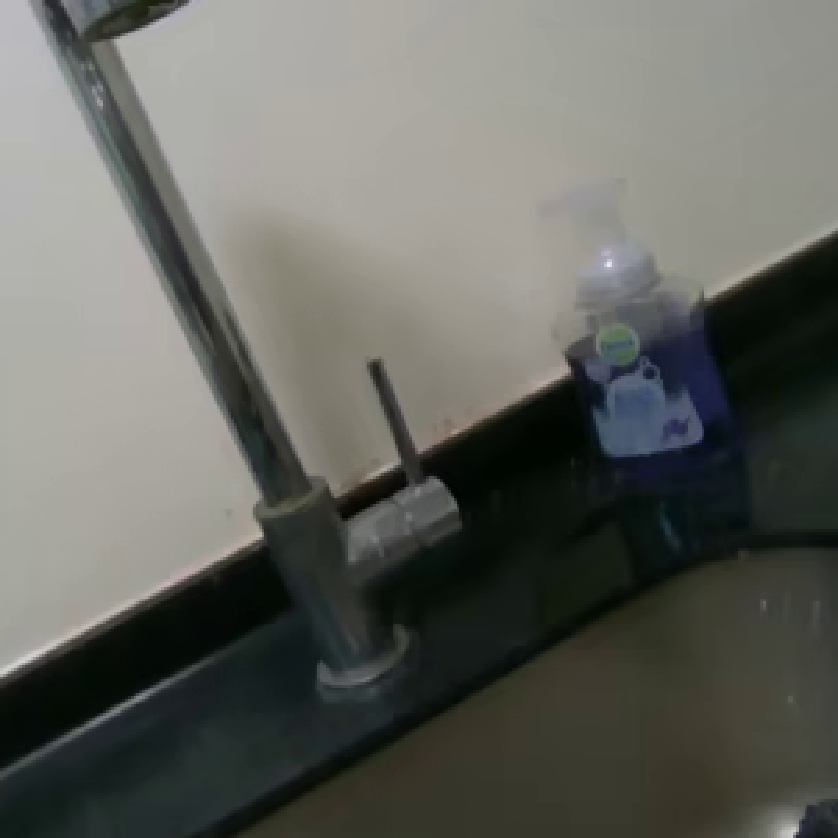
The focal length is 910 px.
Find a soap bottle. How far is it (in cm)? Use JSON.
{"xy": [630, 335], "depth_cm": 45.2}
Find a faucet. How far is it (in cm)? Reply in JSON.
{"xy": [332, 555], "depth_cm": 40.4}
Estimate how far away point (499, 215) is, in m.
0.517
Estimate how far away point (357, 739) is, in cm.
38.0
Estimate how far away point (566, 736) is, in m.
0.396
